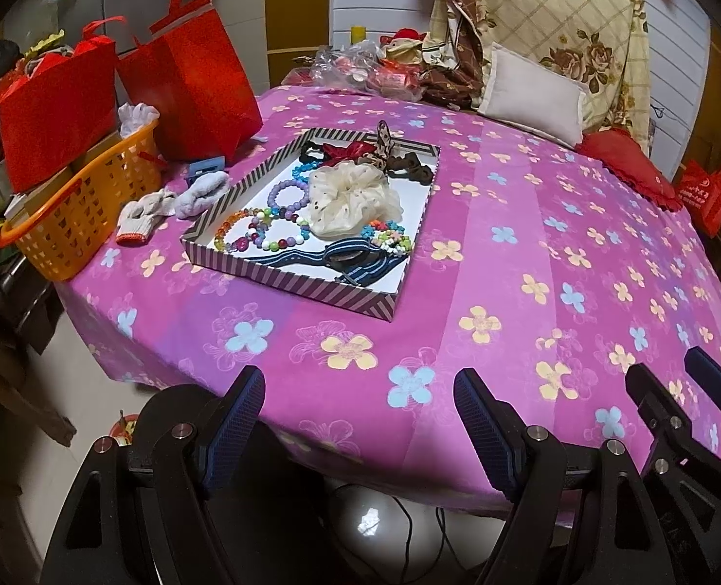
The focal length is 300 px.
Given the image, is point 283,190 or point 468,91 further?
point 468,91

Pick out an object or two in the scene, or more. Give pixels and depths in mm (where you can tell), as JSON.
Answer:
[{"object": "blue clip", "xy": [204, 167], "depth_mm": 400}, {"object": "striped shallow box", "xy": [284, 281], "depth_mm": 256}, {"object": "orange basket", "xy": [78, 214]}, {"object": "red bow", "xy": [350, 150], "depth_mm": 421}, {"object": "blue striped band", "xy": [333, 265]}, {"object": "cream scrunchie", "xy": [355, 199], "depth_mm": 311}]

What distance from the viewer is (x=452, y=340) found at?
0.800 ft

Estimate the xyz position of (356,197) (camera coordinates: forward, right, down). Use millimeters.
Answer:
(312, -4, -102)

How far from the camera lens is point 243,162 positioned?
0.453 m

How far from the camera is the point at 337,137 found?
466 mm

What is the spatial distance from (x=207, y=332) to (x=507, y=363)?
10.35 inches

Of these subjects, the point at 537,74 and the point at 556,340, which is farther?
the point at 537,74

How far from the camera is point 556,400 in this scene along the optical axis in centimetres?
20.4

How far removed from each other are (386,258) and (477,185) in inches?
9.74

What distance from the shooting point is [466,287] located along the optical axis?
0.928ft

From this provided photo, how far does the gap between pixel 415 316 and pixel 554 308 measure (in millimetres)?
158

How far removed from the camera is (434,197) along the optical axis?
0.386 m

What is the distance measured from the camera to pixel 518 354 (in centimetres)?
23.5

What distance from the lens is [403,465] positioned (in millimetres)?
179

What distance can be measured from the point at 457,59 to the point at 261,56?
0.986 meters

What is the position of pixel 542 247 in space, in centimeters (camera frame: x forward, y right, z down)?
(33.5, 23.6, -6.0)

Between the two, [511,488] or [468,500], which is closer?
[511,488]
